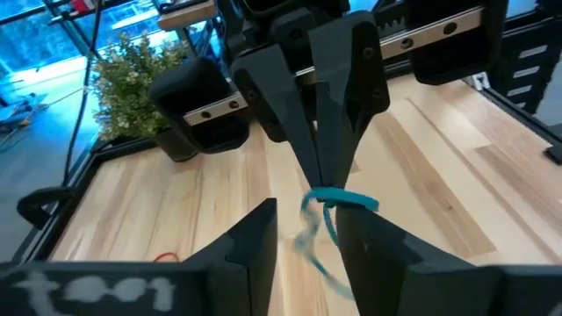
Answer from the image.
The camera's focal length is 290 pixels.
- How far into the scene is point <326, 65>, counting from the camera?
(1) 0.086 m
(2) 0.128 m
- 2
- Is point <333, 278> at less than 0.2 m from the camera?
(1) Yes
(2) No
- 2
